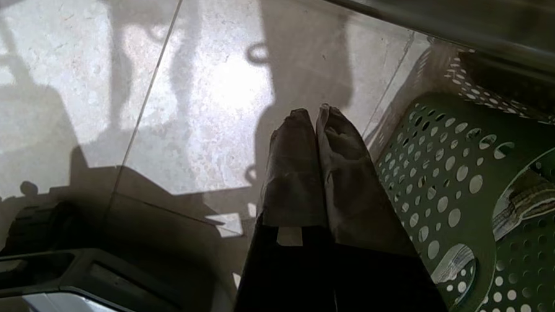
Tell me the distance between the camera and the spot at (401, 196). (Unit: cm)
It's 51.8 cm away.

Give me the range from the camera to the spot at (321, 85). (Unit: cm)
The spot at (321, 85) sits about 62.0 cm away.

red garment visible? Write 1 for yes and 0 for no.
0

